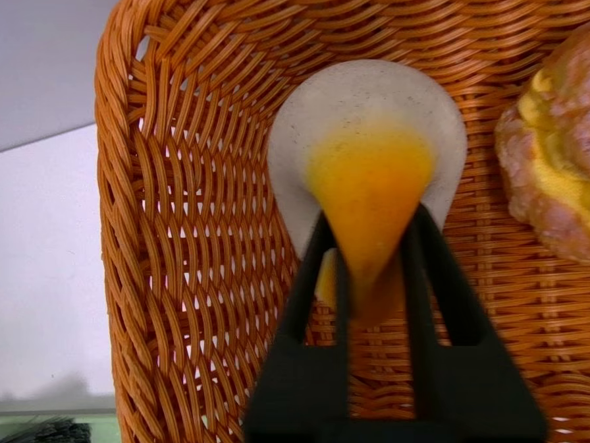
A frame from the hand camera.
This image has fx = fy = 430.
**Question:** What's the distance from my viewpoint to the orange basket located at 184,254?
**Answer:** 15.8 centimetres

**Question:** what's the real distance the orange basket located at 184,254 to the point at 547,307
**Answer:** 14.2 centimetres

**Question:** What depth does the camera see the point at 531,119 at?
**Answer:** 13.5 centimetres

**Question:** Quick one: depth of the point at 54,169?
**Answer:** 28.8 centimetres

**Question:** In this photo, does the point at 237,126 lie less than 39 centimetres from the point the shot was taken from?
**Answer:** Yep

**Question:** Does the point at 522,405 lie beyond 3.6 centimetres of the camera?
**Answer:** Yep

